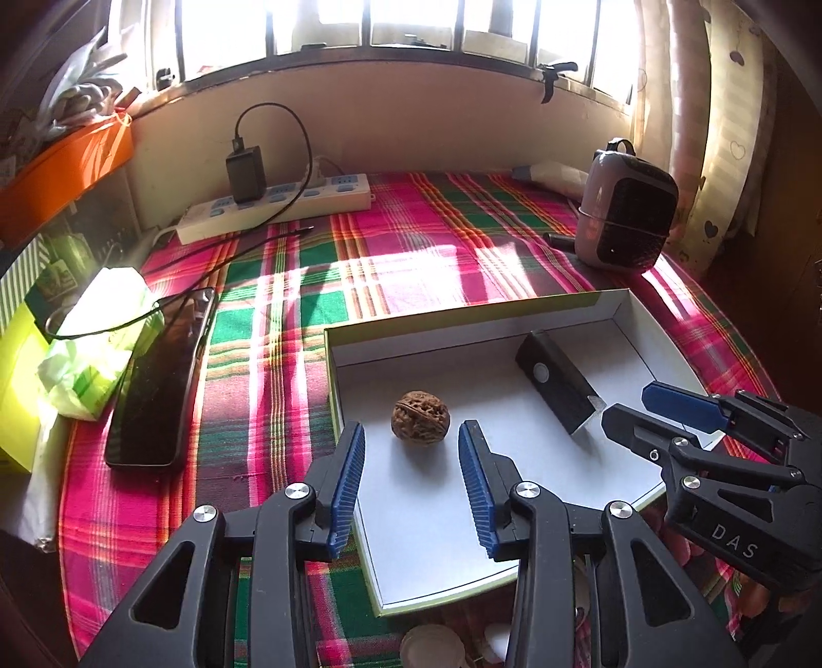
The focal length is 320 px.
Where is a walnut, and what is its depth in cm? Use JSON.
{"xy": [421, 418], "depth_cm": 15.3}
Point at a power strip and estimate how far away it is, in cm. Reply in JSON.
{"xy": [340, 193], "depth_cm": 33.5}
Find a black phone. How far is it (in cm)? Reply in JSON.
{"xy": [149, 427], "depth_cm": 15.1}
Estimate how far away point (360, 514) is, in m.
0.138
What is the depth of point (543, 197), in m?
0.433
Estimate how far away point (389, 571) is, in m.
0.122
